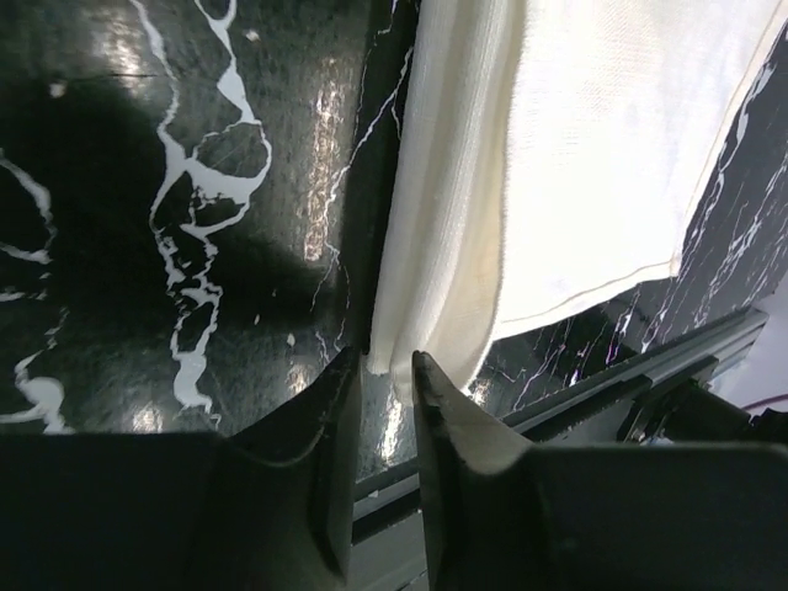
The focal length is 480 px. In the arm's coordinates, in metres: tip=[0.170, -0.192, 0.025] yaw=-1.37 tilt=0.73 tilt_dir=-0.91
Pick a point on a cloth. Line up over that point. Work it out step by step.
Cloth: pixel (568, 122)
Spot straight below the gripper: (351, 330)
Error right in the picture: about 0.100 m
Error up in the picture: about 0.056 m
Picture right, in the arm's axes = (cos(yaw), sin(yaw)) = (cos(-1.37), sin(-1.37)) = (0.199, -0.980)
Picture up, in the arm's axes = (-sin(yaw), cos(yaw)) = (0.980, 0.199)
Move = error right * picture right + error up * picture up = 0.100 * (0.199, -0.980) + 0.056 * (0.980, 0.199) = (0.075, -0.087) m
Goal = tip + move = (0.170, -0.192) + (0.075, -0.087) = (0.245, -0.279) m
Length of the move = sqrt(0.075^2 + (-0.087)^2) = 0.115 m
Lined up already (within 0.02 m)? 0.115 >= 0.02, so no
